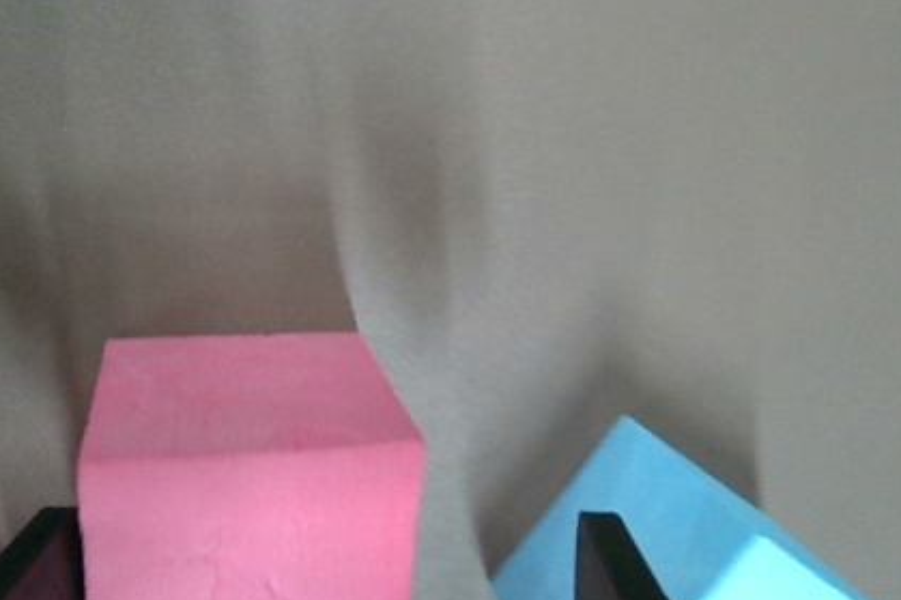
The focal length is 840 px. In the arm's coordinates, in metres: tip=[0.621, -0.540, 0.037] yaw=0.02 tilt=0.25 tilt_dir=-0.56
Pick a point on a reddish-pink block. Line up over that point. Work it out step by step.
Reddish-pink block: at (250, 532)
Going straight down, the gripper lands at: (330, 558)
Error right in the image ~ -0.016 m
Error up in the image ~ 0.019 m
Image right, in the arm's axes = (cos(yaw), sin(yaw)) = (cos(0.02), sin(0.02)) = (1.000, 0.020)
Image up, in the arm's axes = (-sin(yaw), cos(yaw)) = (-0.020, 1.000)
Move = error right * image right + error up * image up = -0.016 * (1.000, 0.020) + 0.019 * (-0.020, 1.000) = (-0.016, 0.019) m
Goal = tip + move = (0.621, -0.540) + (-0.016, 0.019) = (0.605, -0.521) m
Length of the move = sqrt((-0.016)**2 + 0.019**2) = 0.025 m
Lined up before the move (within 0.02 m)? 0.025 >= 0.02, so no
